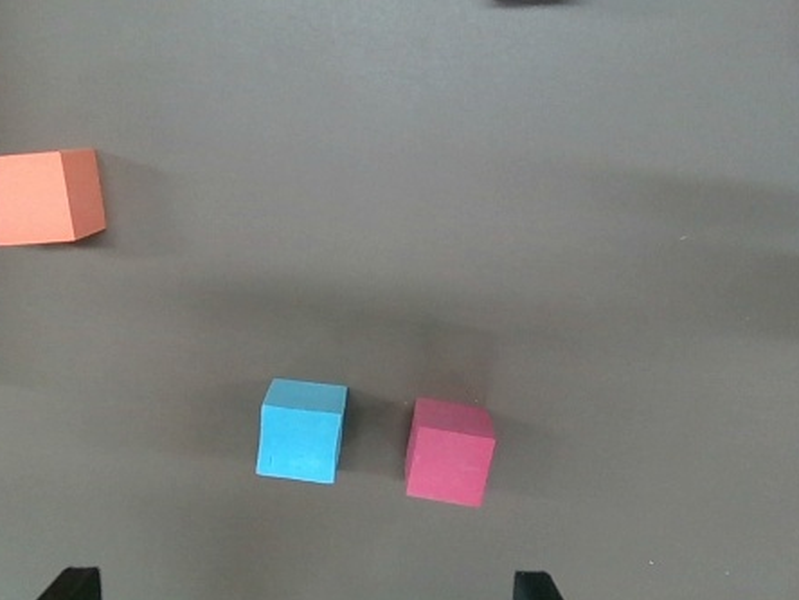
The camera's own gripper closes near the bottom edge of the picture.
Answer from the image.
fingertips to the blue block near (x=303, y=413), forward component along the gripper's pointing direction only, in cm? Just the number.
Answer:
35.6
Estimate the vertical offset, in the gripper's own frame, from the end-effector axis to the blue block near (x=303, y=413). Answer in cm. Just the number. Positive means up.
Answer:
-3.6
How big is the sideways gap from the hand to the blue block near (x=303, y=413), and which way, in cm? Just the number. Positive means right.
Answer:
-2.9
